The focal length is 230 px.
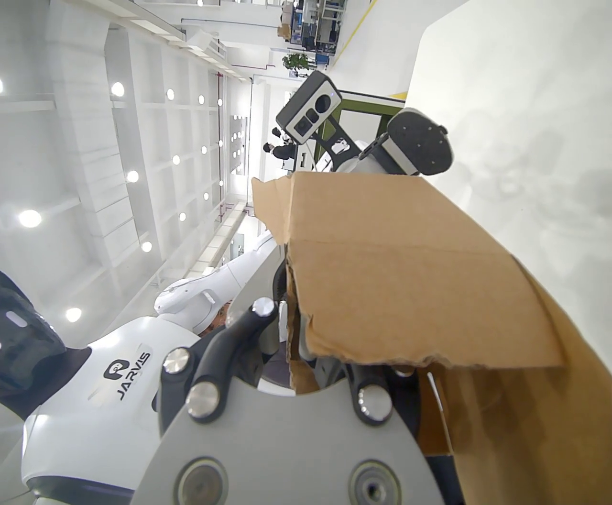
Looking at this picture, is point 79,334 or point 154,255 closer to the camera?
point 79,334

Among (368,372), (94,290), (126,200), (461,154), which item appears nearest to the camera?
(368,372)

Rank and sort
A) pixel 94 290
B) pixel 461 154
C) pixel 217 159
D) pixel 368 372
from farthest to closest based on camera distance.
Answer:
1. pixel 217 159
2. pixel 94 290
3. pixel 461 154
4. pixel 368 372

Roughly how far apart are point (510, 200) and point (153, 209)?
19.765 ft

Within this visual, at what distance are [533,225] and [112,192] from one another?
5450 millimetres

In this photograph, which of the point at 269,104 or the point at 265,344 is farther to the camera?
the point at 269,104

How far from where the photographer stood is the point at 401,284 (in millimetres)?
66

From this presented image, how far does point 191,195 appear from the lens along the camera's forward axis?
6.43 metres

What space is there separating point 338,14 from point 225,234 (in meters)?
5.88

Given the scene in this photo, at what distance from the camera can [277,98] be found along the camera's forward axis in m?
6.49

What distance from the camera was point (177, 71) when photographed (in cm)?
519.0

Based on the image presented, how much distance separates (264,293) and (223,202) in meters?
7.88

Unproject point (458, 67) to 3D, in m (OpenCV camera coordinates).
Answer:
(0.280, -0.304, 0.371)

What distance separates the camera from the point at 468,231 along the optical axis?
3.45 inches

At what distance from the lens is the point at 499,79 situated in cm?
29.1

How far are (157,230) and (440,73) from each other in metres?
5.97

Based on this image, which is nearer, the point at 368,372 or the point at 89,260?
the point at 368,372

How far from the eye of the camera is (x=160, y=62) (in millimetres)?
4514

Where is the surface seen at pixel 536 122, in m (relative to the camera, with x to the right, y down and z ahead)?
(0.281, -0.140, 0.241)

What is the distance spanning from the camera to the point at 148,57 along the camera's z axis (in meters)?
4.26

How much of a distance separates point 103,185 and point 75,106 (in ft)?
4.24

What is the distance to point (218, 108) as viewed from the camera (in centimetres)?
710.8

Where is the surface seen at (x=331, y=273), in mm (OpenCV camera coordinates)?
(9, 10, 70)
